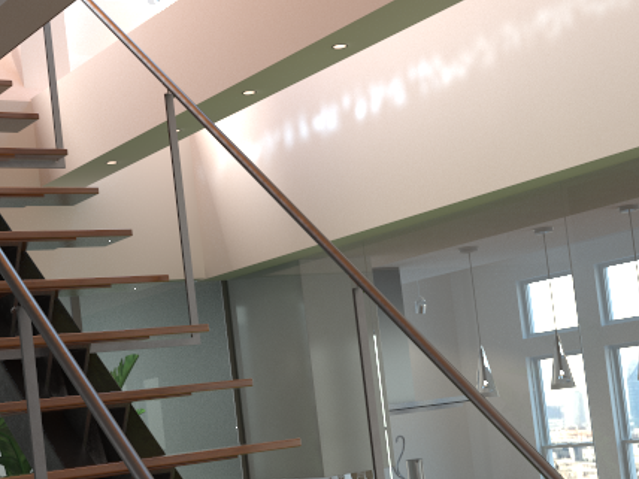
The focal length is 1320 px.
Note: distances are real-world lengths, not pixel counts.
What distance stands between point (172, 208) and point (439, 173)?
1.85m

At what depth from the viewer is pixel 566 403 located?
178 inches

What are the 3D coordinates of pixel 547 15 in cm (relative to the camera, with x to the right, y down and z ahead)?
(75, -74, 437)

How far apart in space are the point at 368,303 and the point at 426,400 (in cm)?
53

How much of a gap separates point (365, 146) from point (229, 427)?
181cm

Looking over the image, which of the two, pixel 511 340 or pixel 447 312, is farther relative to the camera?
pixel 447 312

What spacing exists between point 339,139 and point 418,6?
1.54 metres

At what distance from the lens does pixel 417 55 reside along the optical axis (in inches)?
195

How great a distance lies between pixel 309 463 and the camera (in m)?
5.91

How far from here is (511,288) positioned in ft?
15.6

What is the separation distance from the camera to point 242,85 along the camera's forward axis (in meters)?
4.58

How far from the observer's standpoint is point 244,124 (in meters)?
6.01

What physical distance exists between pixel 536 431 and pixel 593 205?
33.7 inches

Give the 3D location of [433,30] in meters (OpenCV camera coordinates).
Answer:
(0.42, -0.76, 4.87)

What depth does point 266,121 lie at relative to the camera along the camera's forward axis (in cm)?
585

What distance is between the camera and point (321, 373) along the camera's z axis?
19.1 ft

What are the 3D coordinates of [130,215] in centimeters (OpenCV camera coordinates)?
(-86, -11, 620)

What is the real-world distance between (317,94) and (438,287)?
0.99 m

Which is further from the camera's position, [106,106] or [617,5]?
[106,106]

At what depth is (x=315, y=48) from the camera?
421cm

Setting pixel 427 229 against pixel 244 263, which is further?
pixel 244 263

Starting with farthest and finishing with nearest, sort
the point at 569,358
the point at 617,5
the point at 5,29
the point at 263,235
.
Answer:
the point at 263,235 → the point at 569,358 → the point at 617,5 → the point at 5,29

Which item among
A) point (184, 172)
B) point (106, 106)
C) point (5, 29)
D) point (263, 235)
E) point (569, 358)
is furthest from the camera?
point (184, 172)
